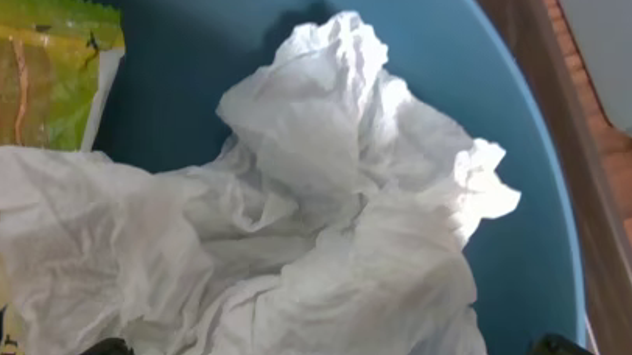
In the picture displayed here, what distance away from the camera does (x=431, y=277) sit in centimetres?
9.3

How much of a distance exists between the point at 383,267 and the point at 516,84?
5.3 cm

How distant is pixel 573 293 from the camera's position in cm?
10.8

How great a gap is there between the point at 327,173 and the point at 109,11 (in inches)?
2.73

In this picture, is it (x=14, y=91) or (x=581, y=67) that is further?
(x=581, y=67)

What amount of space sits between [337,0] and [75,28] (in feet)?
0.203

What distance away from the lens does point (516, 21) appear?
184 millimetres

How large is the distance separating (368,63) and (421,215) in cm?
3.6

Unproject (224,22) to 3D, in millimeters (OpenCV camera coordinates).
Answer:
(-23, -39, 129)

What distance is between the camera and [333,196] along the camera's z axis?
103 mm

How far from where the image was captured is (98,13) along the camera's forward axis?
0.405ft

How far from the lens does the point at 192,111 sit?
13.6cm

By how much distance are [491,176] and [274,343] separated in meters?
0.053

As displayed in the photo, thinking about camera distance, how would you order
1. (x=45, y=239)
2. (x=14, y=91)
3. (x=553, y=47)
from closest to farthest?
(x=45, y=239), (x=14, y=91), (x=553, y=47)

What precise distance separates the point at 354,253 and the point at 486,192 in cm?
3.0

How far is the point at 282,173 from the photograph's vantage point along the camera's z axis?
0.356ft

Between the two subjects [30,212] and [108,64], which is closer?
[30,212]

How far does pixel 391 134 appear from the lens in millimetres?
103

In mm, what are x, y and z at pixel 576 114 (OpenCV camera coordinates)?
(94, -23, 180)

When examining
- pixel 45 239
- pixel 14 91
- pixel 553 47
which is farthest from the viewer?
pixel 553 47

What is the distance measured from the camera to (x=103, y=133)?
0.432ft

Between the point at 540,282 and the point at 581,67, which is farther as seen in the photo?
the point at 581,67

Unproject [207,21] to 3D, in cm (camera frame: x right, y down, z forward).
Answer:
(-2.7, -4.0, 12.9)
